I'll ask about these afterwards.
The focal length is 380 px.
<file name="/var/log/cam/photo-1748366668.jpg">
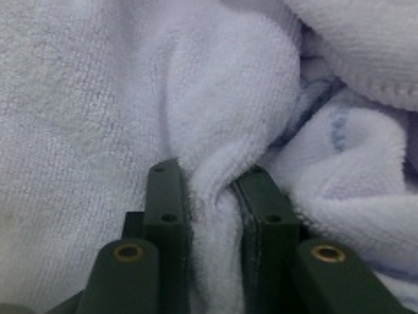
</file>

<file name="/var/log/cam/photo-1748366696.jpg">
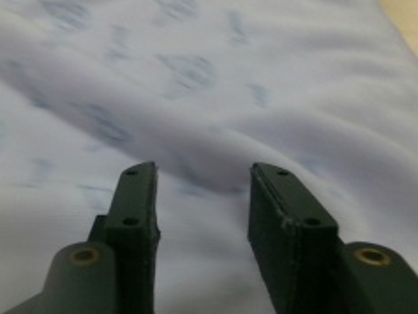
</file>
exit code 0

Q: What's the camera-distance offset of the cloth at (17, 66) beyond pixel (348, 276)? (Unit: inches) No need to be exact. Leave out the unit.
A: 4
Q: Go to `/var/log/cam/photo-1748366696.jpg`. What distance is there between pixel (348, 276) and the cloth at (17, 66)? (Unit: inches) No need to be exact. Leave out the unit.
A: 7
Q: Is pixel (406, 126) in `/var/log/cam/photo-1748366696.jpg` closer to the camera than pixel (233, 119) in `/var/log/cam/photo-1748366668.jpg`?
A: no
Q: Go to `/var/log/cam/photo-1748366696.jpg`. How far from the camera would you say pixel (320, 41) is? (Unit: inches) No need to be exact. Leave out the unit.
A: 8
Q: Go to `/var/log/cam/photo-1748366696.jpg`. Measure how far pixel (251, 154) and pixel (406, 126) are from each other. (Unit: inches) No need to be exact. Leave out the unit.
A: 3
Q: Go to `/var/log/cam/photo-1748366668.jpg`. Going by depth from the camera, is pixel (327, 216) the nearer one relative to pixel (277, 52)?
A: yes
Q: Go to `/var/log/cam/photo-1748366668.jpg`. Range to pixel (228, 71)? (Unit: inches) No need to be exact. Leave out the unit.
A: 4
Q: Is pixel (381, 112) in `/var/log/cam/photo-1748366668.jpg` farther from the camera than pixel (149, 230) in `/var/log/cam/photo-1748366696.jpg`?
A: yes
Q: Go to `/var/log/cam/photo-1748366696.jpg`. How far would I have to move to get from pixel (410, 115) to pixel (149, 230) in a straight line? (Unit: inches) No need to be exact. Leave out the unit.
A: 6
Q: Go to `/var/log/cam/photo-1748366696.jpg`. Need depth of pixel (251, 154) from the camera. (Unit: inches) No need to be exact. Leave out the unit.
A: 6
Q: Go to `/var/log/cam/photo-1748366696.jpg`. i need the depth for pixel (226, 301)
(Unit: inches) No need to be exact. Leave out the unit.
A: 4
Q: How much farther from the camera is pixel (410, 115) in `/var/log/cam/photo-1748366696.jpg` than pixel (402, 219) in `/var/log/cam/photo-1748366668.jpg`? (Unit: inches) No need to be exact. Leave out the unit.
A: 4
